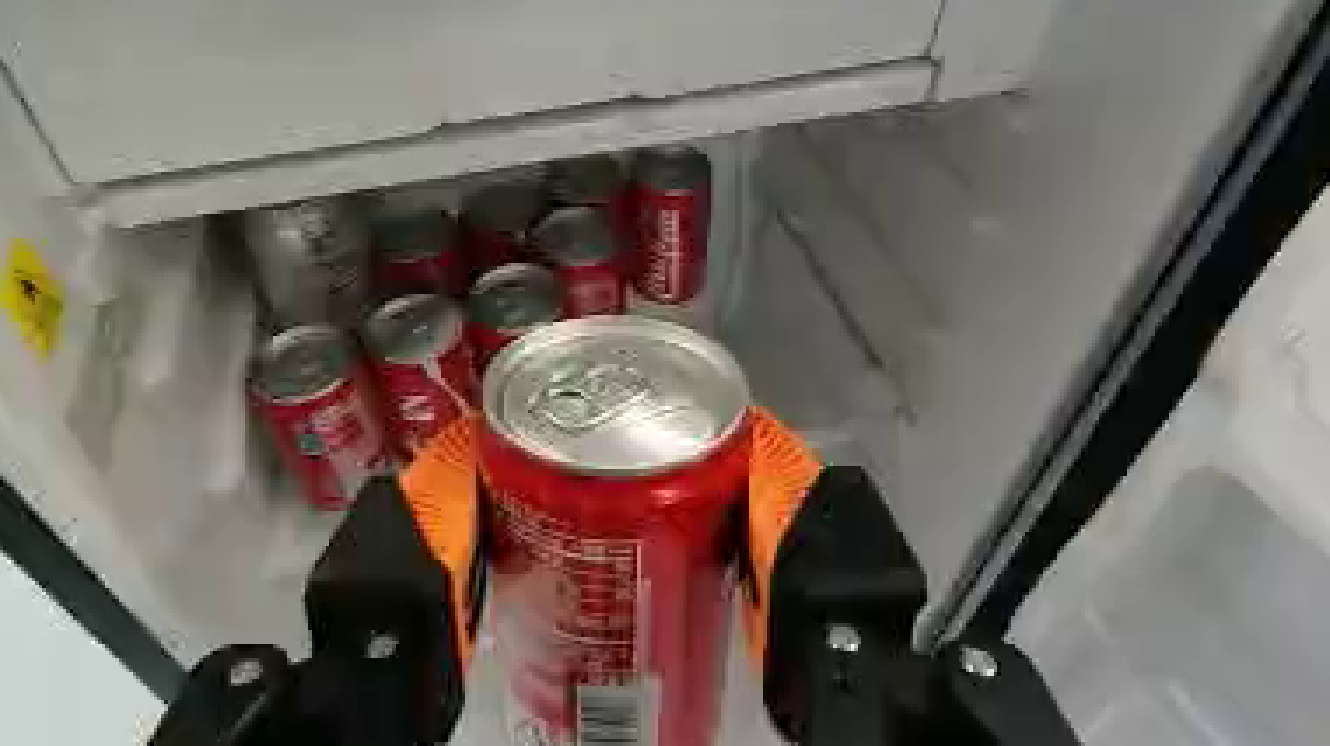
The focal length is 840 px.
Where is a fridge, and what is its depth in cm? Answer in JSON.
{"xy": [1160, 22], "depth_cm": 29.4}
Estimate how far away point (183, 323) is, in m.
0.39
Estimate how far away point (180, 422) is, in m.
0.37
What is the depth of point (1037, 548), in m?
0.43
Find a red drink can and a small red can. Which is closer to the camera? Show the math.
Red drink can: pixel (421, 362), depth ≈ 43.9 cm
Small red can: pixel (575, 239), depth ≈ 50.1 cm
Comparison: 43.9 < 50.1
Closer: red drink can
